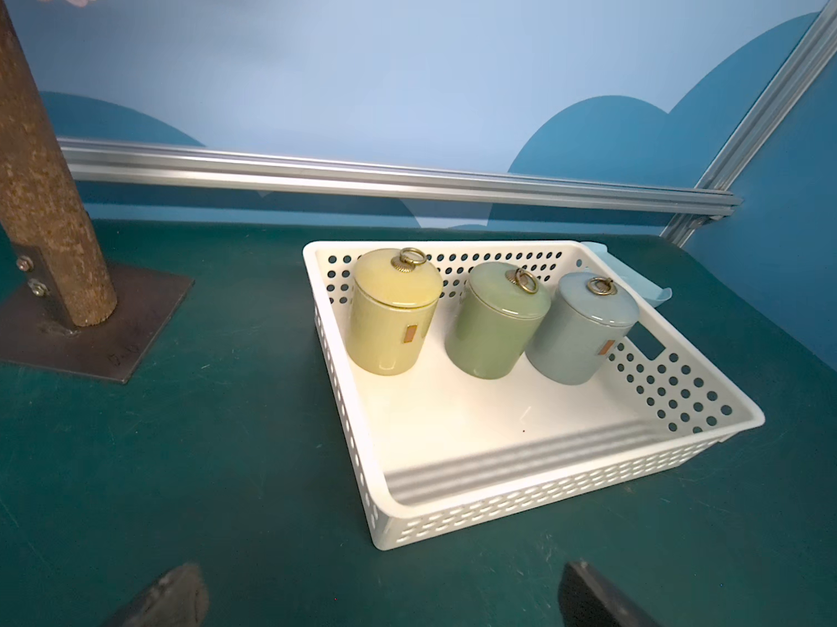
1. What move in the gripper's own frame would carry the fingertips to the yellow canister near 396,277? Reply in plain English.
It's 1.1 cm right, 0.5 cm up and 23.9 cm forward.
2. Relative to the gripper, is the white basket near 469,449 on the left? True or false?
false
3. How far ahead, along the approach direction, is the white basket from the gripper fingers? Reply in plain English.
18.9 cm from the fingertips.
4. How far should the hand move laterally to line up with the green canister near 506,300? Reply in plain English.
10.7 cm right.
5. How far does the hand need to go straight ahead to be even with the green canister near 506,300? Reply in plain English.
Around 24.5 cm forward.
6. Distance, please: fingertips to the pale blue tea canister near 595,311. Reply in plain English.
I estimate 32.1 cm.
